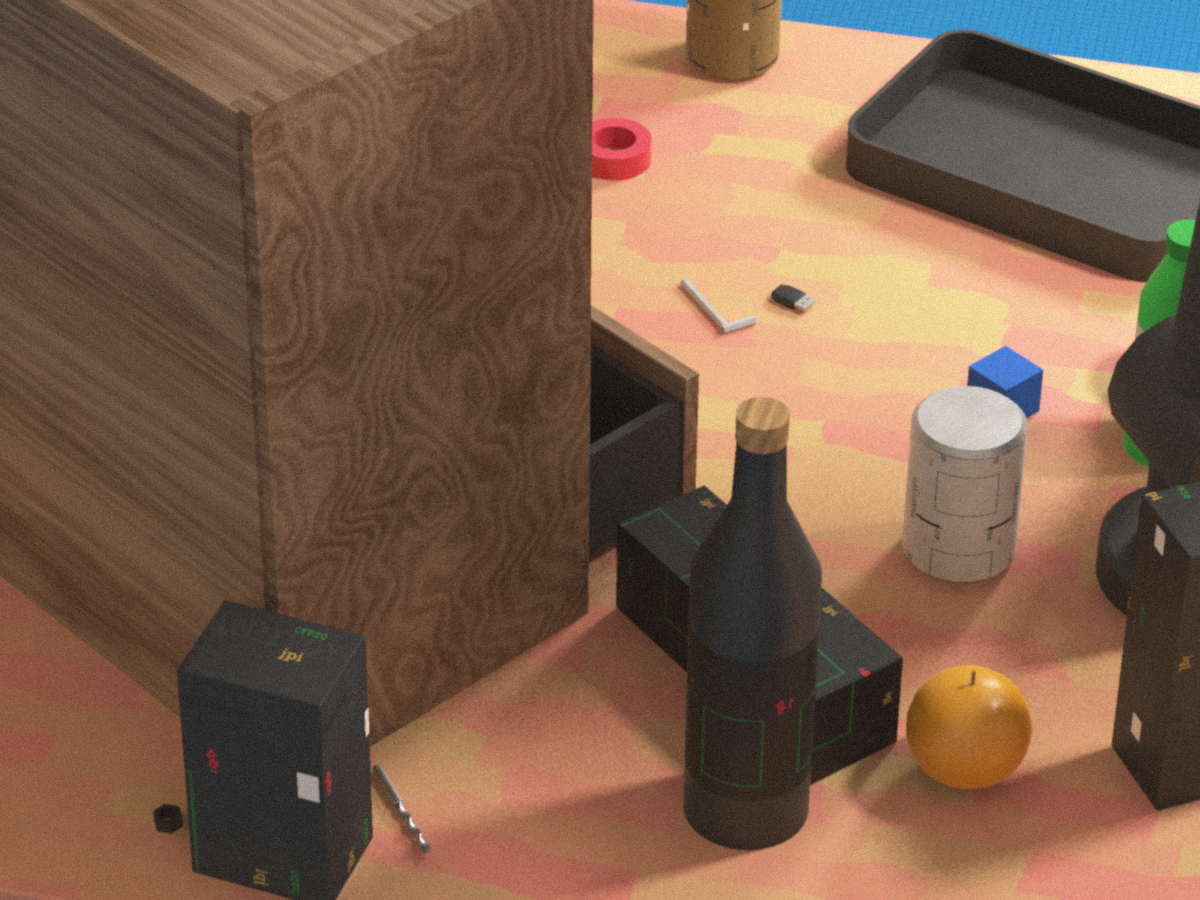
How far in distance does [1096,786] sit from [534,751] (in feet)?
1.126

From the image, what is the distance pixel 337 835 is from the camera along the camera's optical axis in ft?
7.513

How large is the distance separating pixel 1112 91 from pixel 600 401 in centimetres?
57.8

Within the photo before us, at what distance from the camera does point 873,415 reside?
2.682m

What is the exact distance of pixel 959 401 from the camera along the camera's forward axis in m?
2.515

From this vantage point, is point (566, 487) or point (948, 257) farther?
point (948, 257)

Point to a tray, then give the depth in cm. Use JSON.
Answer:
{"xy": [1033, 150], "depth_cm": 292.9}

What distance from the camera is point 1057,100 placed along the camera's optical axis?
9.782 feet

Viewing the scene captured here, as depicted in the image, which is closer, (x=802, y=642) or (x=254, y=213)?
(x=254, y=213)

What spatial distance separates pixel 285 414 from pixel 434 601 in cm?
22.8

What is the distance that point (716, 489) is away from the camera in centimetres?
261.8

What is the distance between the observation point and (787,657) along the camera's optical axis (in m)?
2.261

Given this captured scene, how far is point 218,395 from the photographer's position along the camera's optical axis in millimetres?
2225

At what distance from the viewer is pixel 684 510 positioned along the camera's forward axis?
2.489 metres

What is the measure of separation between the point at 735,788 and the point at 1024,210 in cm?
66.6

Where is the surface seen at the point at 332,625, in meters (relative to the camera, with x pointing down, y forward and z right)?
(0.104, 2.334, -0.158)

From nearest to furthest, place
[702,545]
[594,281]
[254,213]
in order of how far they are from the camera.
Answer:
[254,213] < [702,545] < [594,281]

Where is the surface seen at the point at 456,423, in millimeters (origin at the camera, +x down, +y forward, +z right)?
(-16, 2327, -85)
